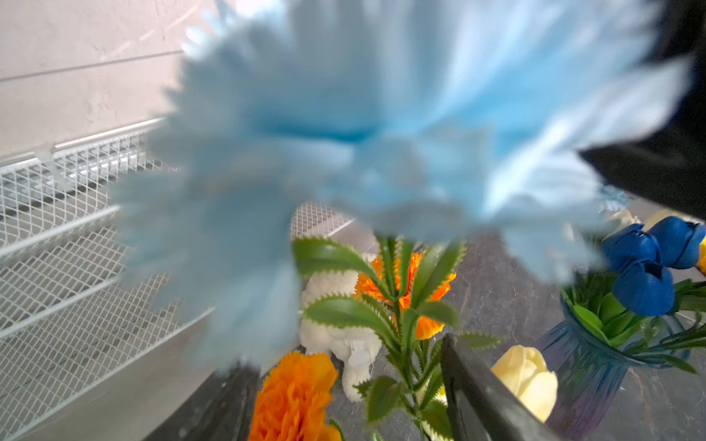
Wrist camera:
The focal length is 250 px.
- camera depth of the point at (115, 127): 23.6 centimetres.
- the point at (250, 366) → the point at (70, 70) length: 28.4 centimetres.
- the point at (250, 366) z-depth: 8.8 centimetres.
- camera depth of the point at (467, 388): 7.7 centimetres.
- lens-to-point at (97, 49) distance: 20.7 centimetres.
- the point at (70, 70) camera range: 20.3 centimetres.
- measured distance the point at (467, 388) to the point at (176, 16): 34.0 centimetres.
